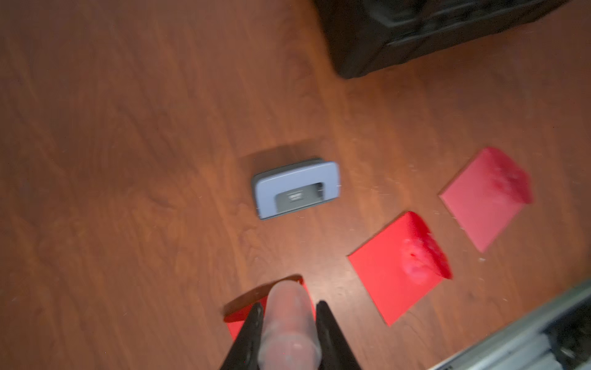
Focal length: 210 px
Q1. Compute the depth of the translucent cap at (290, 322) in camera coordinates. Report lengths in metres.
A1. It's about 0.077 metres away.

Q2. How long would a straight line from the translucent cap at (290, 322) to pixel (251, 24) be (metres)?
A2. Approximately 0.348 metres.

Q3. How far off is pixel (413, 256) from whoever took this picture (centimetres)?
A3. It's about 31.2 centimetres away.

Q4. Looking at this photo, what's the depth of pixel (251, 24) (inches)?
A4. That's 11.6 inches.

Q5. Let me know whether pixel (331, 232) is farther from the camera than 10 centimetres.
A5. yes

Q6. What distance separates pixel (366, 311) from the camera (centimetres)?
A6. I'd say 30.0 centimetres.

